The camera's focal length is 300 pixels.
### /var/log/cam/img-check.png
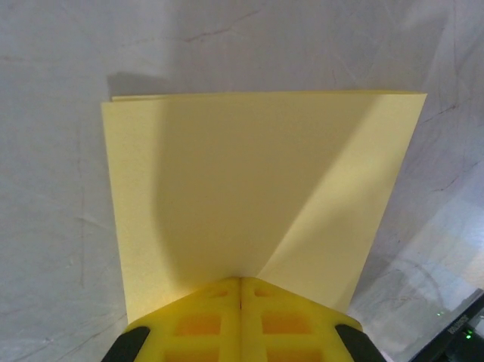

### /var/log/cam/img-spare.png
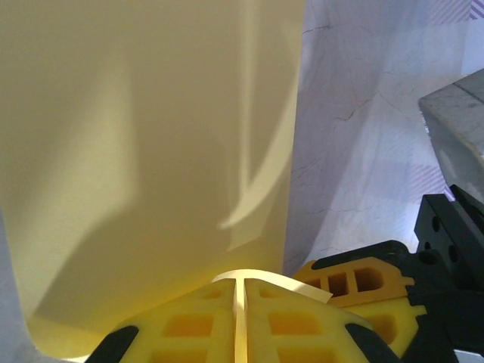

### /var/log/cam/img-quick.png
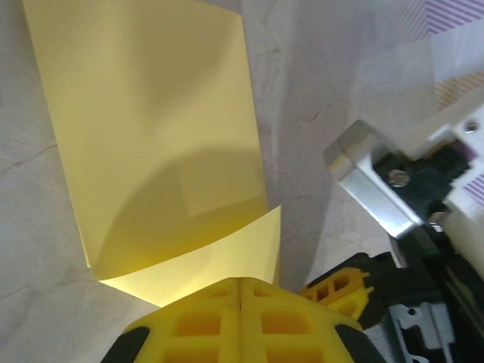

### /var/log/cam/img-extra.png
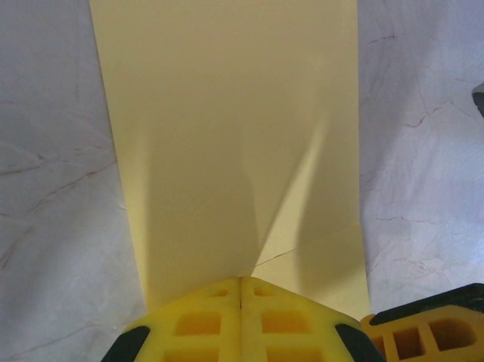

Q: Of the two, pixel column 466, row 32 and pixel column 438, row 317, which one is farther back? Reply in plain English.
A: Pixel column 466, row 32 is farther.
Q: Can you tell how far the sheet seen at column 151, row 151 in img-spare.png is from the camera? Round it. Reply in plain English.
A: Around 8 centimeters.
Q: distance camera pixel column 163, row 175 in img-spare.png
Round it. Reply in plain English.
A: Roughly 8 centimeters.
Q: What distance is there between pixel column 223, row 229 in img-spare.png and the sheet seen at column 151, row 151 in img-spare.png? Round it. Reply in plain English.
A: ~4 centimeters
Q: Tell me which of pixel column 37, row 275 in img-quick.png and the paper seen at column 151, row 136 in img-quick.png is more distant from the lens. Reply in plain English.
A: The paper seen at column 151, row 136 in img-quick.png is deeper.
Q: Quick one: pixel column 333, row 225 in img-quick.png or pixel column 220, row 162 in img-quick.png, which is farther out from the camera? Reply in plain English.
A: Pixel column 333, row 225 in img-quick.png is further away.
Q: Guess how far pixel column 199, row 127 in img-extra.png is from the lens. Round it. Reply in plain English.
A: Depth: 8 centimeters.
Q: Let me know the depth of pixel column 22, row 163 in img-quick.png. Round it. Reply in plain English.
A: 9 centimeters from the camera.
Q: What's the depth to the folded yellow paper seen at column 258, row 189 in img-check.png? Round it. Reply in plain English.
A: The depth is 8 centimeters.
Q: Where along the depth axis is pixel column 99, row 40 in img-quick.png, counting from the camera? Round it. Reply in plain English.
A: It's 10 centimeters away.
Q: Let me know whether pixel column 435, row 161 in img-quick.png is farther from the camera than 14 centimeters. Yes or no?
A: no
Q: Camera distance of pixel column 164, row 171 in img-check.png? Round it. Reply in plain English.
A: Looks like 6 centimeters.
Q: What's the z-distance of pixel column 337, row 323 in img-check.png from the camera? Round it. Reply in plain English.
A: Pixel column 337, row 323 in img-check.png sits about 6 centimeters away.
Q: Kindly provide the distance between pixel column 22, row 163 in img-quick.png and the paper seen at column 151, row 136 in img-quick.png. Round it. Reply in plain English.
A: Somewhere around 4 centimeters.
